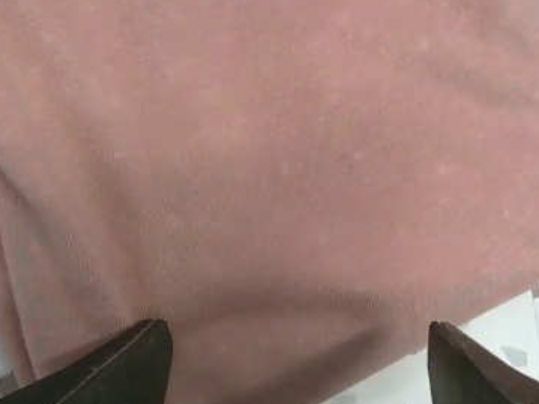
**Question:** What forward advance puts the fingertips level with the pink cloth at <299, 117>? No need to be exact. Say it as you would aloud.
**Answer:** Five centimetres

